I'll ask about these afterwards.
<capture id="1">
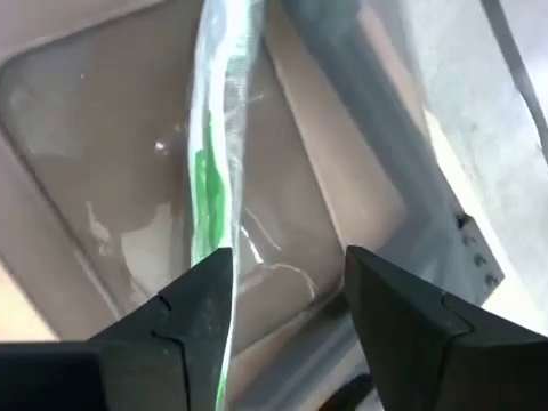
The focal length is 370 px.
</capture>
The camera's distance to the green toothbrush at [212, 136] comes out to 16.0 cm.
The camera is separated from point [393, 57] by 20.8 cm.
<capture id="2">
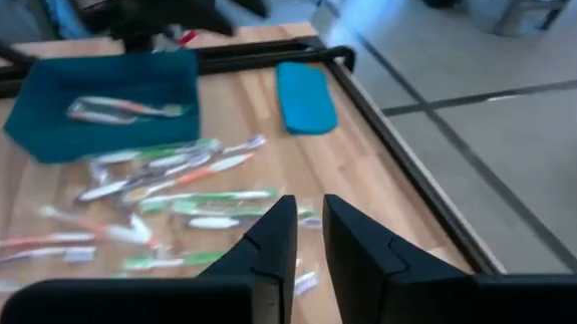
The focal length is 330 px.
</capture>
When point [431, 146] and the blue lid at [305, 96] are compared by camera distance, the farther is point [431, 146].
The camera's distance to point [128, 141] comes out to 46.6 cm.
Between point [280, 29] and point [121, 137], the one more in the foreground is point [121, 137].
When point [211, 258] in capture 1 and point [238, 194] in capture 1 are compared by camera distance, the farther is point [238, 194] in capture 1.
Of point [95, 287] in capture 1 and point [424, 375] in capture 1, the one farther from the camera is point [95, 287] in capture 1.
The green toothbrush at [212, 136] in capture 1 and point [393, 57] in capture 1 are 11.7 cm apart.
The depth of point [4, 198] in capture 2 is 42.1 cm.
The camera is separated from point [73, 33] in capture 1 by 14.7 cm.
